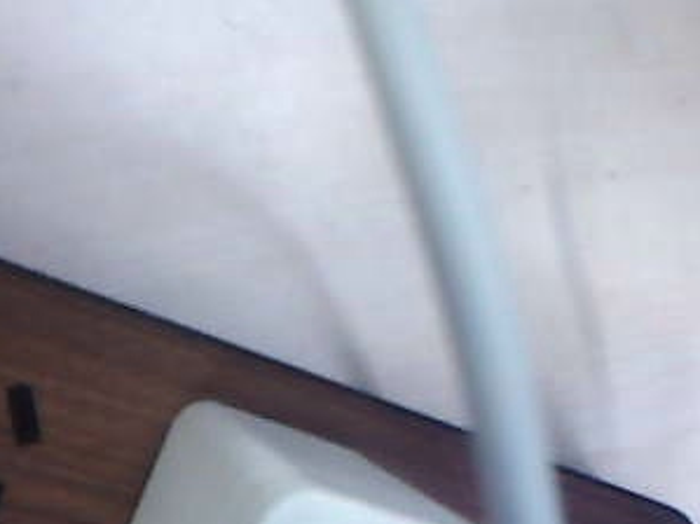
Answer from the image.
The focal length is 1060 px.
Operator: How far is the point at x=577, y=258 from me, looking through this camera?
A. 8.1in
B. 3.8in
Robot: A
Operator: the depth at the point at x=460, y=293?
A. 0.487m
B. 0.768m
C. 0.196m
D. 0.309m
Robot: C
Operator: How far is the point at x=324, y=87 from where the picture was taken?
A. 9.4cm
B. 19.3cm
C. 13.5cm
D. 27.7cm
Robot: B
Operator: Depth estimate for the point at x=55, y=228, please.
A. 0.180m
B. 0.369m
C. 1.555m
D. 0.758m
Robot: A
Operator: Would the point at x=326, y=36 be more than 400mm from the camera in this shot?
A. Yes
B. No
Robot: B
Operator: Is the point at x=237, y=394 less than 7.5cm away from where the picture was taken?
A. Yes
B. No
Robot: B
